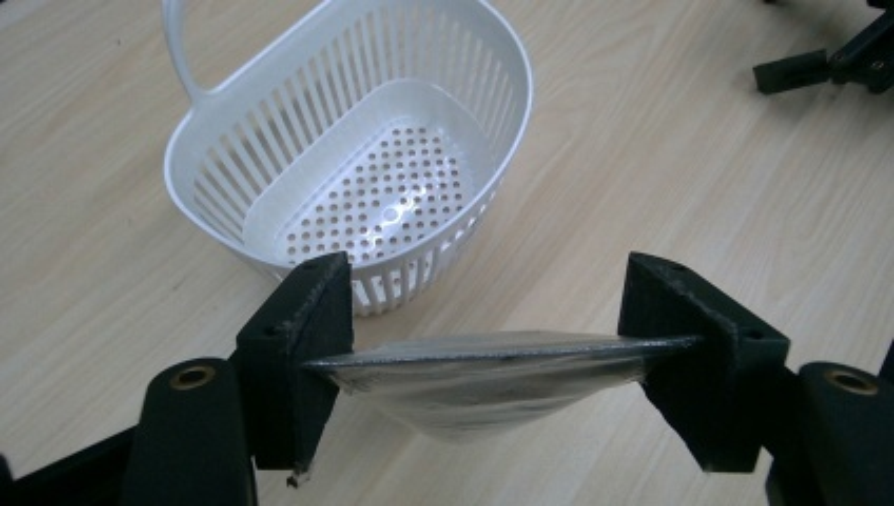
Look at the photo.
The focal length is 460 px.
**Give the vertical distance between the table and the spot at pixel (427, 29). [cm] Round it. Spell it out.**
Seven centimetres.

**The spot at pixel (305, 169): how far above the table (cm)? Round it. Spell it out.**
Two centimetres.

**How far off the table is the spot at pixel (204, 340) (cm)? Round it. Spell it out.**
Zero centimetres.

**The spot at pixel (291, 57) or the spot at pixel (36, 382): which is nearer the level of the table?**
The spot at pixel (36, 382).

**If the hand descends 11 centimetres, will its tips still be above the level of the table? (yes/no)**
Yes.

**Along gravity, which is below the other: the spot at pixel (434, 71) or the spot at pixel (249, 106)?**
The spot at pixel (434, 71).

